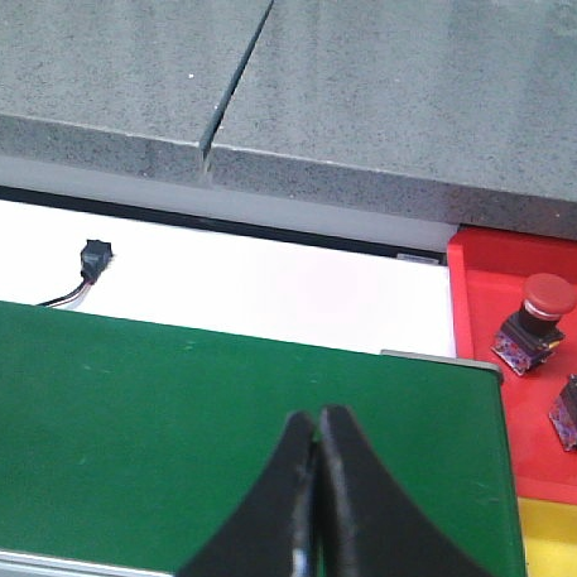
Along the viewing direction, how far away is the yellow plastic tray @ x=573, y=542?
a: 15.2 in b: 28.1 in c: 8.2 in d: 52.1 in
a
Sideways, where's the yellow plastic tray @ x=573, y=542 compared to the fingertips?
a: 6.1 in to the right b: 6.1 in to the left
a
